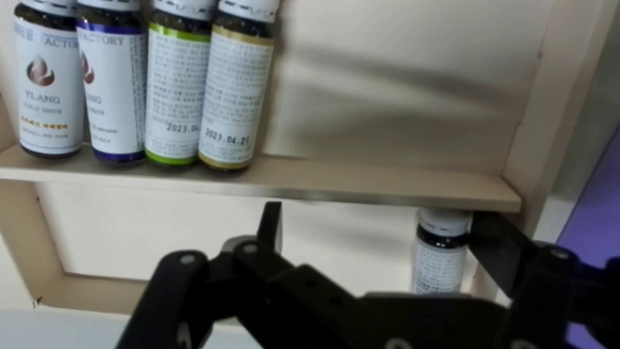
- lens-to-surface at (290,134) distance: 0.171 m
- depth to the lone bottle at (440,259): 0.173 m
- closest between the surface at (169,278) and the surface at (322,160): the surface at (169,278)
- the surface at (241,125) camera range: 0.149 m
